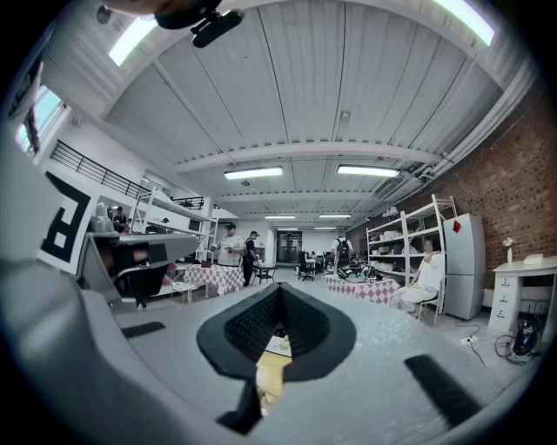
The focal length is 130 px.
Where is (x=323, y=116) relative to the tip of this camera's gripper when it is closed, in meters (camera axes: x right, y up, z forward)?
(0.612, 1.502, 1.387)

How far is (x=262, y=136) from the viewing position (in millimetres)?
1920

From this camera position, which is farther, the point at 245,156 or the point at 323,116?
the point at 245,156

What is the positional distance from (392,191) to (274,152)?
10.319 feet

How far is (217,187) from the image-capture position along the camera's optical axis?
3719 millimetres

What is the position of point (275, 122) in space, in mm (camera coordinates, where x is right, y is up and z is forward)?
(-62, 1430, 1653)

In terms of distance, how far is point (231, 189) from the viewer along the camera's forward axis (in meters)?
3.857

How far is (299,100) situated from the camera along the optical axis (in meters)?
1.298

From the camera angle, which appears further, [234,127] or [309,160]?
[309,160]

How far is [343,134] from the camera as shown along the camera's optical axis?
1.752m

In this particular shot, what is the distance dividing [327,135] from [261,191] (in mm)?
2594

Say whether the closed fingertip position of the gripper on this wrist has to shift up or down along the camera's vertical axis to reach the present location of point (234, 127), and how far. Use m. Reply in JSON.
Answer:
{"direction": "up", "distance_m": 1.493}

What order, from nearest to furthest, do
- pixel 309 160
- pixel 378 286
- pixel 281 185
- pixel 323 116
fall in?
pixel 378 286 < pixel 323 116 < pixel 309 160 < pixel 281 185

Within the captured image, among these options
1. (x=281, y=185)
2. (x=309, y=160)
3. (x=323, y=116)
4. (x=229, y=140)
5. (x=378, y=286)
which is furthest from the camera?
(x=281, y=185)

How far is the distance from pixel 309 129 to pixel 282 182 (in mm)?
1745

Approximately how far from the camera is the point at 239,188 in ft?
12.476

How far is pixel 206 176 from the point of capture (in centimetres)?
311.6

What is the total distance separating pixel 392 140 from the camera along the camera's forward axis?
1625 millimetres

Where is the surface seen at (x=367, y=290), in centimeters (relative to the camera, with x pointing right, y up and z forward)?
(93.4, -75.2, 114.3)

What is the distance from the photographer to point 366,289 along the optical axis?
3.758 ft

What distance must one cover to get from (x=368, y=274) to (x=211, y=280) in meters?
2.237

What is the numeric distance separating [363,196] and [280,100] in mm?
3495

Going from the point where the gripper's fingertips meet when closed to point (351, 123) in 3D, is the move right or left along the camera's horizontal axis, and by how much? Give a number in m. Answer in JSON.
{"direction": "right", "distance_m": 1.056}

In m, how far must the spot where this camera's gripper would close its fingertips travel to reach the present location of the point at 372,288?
1.618

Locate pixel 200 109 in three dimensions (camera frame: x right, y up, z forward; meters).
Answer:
(-1.100, 1.548, 1.333)

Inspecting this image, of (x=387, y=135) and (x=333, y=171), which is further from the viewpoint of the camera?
(x=333, y=171)

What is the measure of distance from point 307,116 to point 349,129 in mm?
685
